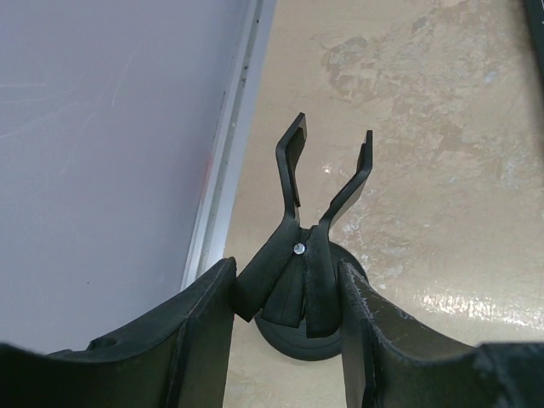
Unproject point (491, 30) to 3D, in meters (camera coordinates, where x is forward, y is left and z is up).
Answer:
(0.366, -0.233, 0.185)

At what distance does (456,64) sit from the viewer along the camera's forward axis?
1.203 ft

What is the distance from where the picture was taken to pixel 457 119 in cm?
35.2

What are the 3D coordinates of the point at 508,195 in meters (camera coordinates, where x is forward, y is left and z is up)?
(0.321, -0.222, 0.008)

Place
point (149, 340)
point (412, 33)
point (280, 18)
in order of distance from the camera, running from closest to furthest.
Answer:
point (149, 340) → point (412, 33) → point (280, 18)

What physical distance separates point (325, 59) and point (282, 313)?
34.9 centimetres

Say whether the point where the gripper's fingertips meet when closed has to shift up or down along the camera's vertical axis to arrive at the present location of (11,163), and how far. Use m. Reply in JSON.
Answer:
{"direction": "up", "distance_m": 0.050}

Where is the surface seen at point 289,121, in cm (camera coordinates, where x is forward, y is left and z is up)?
(40.1, -2.0, 9.0)

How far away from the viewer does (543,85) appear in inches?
12.59

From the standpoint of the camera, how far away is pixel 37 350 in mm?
265

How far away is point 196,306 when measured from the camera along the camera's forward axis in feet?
0.316

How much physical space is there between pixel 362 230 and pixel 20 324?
275mm

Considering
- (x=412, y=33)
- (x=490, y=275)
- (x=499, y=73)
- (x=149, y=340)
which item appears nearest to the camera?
(x=149, y=340)

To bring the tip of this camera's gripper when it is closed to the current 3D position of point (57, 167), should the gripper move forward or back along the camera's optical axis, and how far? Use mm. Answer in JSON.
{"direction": "forward", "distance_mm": 115}

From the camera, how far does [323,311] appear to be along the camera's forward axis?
0.125 m

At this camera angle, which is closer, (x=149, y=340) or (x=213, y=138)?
(x=149, y=340)

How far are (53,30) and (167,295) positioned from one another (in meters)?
0.261

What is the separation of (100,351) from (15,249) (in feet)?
0.720

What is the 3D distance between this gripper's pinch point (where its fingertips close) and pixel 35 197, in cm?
19.1

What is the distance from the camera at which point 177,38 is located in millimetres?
370

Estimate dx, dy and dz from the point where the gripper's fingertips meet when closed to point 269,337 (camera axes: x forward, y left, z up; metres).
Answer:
(0.191, 0.008, -0.099)

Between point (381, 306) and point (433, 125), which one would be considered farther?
point (433, 125)

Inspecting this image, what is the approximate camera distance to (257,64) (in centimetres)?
43.3

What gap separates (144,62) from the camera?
33.2cm

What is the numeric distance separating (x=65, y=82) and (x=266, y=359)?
0.915 feet

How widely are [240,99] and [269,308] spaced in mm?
346

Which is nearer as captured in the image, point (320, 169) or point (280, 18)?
point (320, 169)
